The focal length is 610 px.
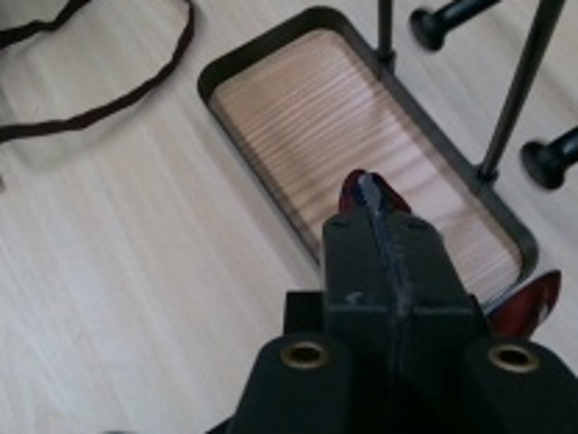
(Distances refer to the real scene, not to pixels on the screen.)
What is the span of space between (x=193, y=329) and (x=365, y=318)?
0.259m

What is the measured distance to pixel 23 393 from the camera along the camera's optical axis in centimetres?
32.3

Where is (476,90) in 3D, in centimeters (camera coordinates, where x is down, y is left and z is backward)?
(-7.7, -11.5, -36.3)

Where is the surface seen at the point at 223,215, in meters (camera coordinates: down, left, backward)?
(-0.001, 0.037, -0.349)

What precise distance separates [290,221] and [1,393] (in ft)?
0.584

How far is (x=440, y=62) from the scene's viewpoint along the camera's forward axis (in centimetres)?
37.3

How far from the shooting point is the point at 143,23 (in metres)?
0.402

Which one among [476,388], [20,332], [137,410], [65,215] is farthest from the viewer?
[65,215]

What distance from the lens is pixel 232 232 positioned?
0.345 m

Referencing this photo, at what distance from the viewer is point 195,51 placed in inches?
15.39

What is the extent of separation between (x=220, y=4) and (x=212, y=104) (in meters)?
0.082

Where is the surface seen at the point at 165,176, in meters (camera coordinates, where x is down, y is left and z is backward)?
(-0.024, 0.073, -0.361)

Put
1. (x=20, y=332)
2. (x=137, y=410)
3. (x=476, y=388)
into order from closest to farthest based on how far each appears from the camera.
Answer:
(x=476, y=388) → (x=137, y=410) → (x=20, y=332)

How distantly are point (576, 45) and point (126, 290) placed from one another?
31.0 centimetres

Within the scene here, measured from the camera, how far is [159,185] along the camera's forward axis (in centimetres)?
36.0

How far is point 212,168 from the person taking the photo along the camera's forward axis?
360mm

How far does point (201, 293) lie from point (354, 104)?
0.140m

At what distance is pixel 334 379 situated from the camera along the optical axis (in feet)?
0.225

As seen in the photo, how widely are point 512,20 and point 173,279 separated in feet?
0.869

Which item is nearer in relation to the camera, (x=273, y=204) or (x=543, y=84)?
(x=273, y=204)

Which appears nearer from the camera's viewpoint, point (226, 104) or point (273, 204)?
point (273, 204)

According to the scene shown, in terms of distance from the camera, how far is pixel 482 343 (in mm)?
75

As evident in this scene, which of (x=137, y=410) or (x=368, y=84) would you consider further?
(x=368, y=84)
